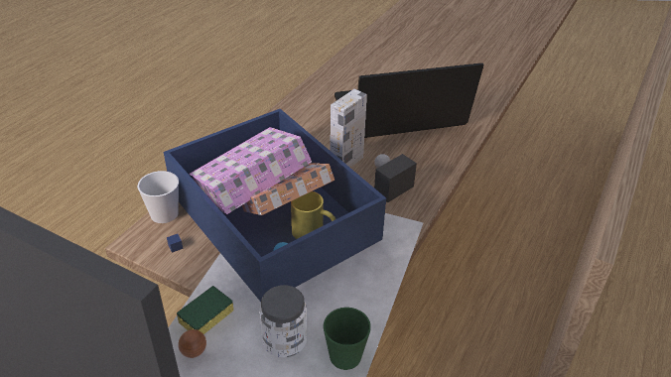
Of the two, the jar at <283, 320> and the surface at <278, 178>, which is closest to the camera?
The jar at <283, 320>.

Of the two, the surface at <486, 314> and the cup at <163, 203>, which is closest to the camera?
The cup at <163, 203>.

Of the two, the box at <290, 188> and the ball at <192, 343>, which is closest to the camera?
The ball.

